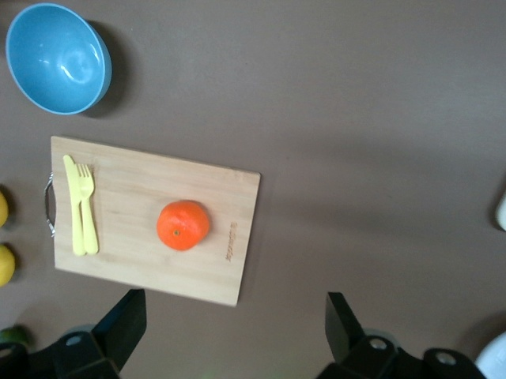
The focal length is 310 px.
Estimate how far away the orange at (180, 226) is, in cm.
44.8
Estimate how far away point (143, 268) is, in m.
0.53
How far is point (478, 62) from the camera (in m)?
0.41
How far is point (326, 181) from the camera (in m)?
0.47
